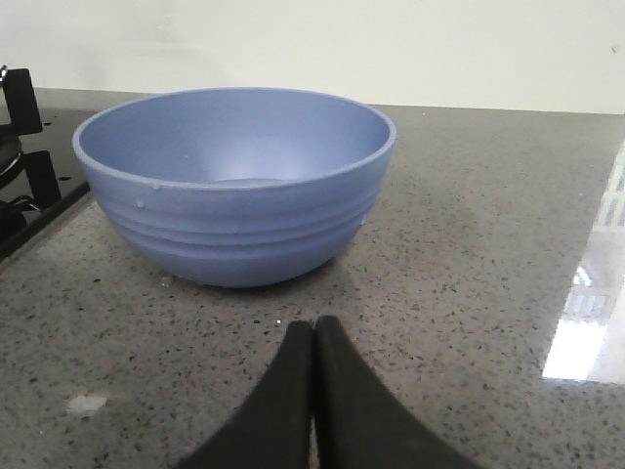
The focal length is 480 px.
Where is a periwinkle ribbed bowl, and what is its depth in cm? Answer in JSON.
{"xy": [200, 200], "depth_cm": 17.1}
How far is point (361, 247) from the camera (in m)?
0.277
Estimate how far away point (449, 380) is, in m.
0.191
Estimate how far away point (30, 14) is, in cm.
54.1
